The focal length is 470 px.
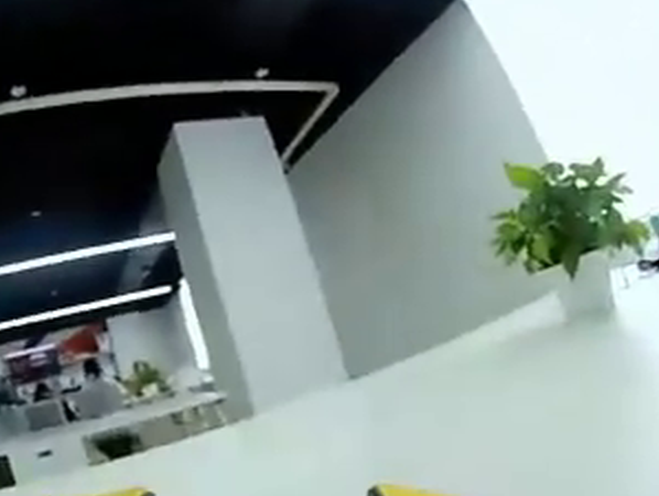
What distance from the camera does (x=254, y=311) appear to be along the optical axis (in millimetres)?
2730

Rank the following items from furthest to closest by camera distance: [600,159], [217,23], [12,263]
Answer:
[12,263] → [217,23] → [600,159]

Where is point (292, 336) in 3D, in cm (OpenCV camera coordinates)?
(-22.2, 53.5, 279.5)

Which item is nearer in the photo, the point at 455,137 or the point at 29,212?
the point at 455,137

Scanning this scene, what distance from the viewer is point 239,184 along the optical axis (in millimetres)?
2909

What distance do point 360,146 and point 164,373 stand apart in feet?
9.51

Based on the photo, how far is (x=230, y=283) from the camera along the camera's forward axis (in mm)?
2710

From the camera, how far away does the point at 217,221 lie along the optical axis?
2773mm

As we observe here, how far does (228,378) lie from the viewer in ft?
9.18

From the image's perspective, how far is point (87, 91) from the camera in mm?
2197

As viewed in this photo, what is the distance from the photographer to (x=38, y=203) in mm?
3029

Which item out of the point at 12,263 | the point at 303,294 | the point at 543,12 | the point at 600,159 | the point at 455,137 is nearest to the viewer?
the point at 600,159

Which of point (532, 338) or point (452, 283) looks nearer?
point (532, 338)

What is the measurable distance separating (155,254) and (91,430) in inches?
99.73

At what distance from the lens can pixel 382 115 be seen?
3040 mm

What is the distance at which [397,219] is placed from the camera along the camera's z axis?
3082 millimetres

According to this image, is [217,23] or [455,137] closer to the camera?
[217,23]

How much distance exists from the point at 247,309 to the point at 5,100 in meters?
1.84

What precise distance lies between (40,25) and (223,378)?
231.9 cm

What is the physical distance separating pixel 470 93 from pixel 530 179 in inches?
65.63

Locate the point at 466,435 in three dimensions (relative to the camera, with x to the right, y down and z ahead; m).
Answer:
(0.153, 0.195, 0.458)

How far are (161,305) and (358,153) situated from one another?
2.60 metres

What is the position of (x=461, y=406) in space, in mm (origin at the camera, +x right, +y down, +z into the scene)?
(184, 208, 588)
